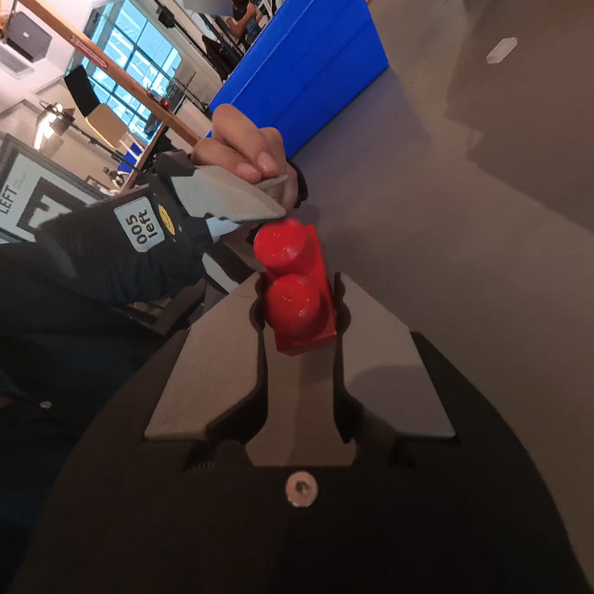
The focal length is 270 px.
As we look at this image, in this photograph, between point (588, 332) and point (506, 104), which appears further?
point (506, 104)

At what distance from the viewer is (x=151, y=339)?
1.543ft

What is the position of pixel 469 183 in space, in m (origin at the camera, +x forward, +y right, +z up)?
(0.181, 0.114, 0.075)

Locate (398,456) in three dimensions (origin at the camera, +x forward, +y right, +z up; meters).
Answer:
(0.063, 0.024, -0.037)

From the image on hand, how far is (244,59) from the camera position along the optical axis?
0.47 meters

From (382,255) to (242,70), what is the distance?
1.550ft

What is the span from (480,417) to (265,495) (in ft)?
0.17

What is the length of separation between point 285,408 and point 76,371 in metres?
0.33

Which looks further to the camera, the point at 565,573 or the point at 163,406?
the point at 163,406

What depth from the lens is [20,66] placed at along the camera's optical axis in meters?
4.34

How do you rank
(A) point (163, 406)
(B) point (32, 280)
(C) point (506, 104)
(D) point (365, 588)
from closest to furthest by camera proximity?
1. (D) point (365, 588)
2. (A) point (163, 406)
3. (C) point (506, 104)
4. (B) point (32, 280)

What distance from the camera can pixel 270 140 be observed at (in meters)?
0.20

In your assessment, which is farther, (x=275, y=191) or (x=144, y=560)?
(x=275, y=191)

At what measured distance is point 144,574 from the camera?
0.04 m

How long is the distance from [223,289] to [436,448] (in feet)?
0.59

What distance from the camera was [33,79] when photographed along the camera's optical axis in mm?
4422

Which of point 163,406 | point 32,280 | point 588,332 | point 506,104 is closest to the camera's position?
point 163,406

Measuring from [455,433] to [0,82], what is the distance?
258.19 inches

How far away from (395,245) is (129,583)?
204 mm

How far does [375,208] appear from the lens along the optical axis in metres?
0.23

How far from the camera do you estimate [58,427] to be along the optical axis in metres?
0.34

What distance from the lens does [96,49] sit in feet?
12.83

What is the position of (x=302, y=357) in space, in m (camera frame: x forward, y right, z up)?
(0.215, 0.005, -0.048)
